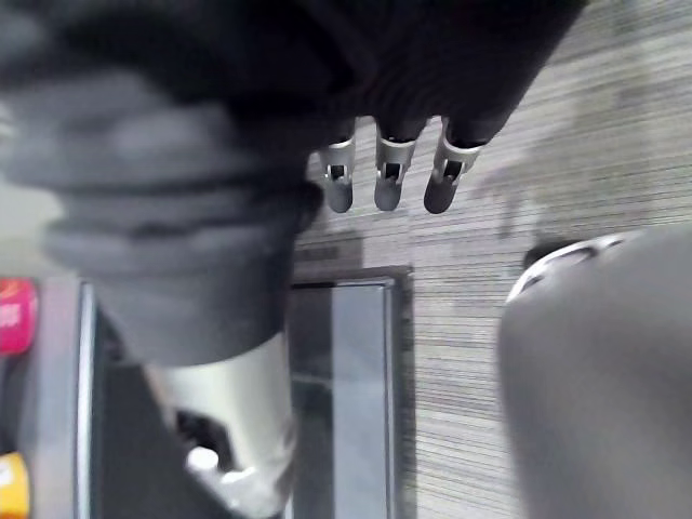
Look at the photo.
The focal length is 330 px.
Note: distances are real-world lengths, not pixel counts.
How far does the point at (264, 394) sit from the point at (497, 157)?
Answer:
58.6 centimetres
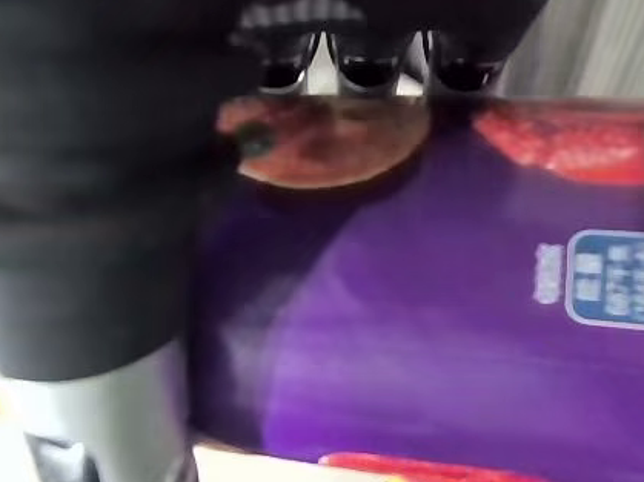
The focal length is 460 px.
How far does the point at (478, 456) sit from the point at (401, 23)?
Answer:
7.1 centimetres
